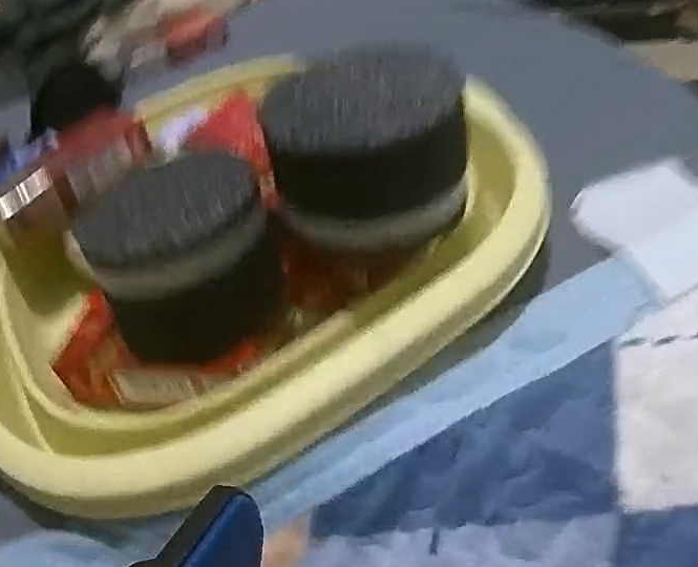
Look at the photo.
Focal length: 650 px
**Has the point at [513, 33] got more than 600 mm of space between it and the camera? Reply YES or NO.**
NO

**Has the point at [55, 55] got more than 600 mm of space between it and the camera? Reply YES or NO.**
NO

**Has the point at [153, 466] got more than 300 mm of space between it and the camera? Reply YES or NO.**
NO

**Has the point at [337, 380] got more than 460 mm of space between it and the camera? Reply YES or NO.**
NO

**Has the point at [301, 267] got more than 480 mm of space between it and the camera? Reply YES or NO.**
NO

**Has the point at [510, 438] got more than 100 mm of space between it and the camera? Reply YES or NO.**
YES

